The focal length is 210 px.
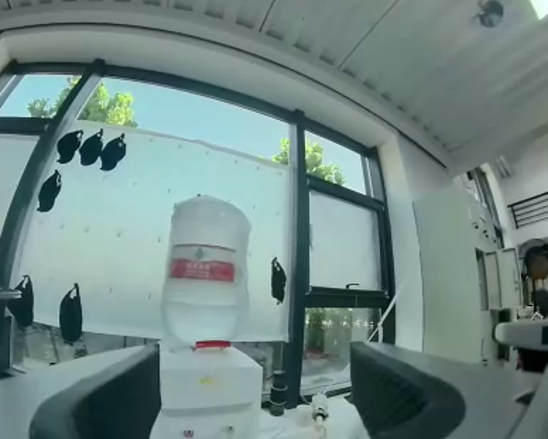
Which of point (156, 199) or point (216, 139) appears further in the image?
point (216, 139)

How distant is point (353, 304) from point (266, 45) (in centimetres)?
205.1

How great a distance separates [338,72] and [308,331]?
6.966 ft

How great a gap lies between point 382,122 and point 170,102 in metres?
1.941

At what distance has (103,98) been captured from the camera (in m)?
1.250

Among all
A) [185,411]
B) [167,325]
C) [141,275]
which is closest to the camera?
[185,411]

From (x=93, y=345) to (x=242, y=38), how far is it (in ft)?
7.276

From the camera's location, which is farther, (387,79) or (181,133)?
(387,79)

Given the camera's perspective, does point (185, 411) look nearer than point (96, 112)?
Yes

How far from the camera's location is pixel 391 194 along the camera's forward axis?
1.908 metres

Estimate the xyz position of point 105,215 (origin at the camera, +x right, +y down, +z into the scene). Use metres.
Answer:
(-0.966, -0.040, 1.024)

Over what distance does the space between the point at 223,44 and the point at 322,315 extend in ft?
7.033

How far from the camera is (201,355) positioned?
52.5 cm

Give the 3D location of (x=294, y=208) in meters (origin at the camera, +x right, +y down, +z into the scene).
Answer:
(0.144, -0.080, 1.502)

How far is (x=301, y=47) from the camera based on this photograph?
1.574 meters

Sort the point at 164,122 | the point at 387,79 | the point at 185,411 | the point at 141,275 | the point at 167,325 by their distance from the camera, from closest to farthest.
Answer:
the point at 185,411, the point at 167,325, the point at 141,275, the point at 164,122, the point at 387,79

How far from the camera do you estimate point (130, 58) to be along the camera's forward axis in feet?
4.200

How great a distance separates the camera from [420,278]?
1459 mm

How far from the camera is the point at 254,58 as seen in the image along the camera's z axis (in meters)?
1.471

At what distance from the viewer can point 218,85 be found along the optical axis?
1621 millimetres

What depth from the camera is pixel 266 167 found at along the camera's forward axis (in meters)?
1.593

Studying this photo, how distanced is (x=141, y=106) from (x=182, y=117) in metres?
0.332

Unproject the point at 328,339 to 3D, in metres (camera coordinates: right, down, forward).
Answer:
(0.396, 0.843, 1.360)
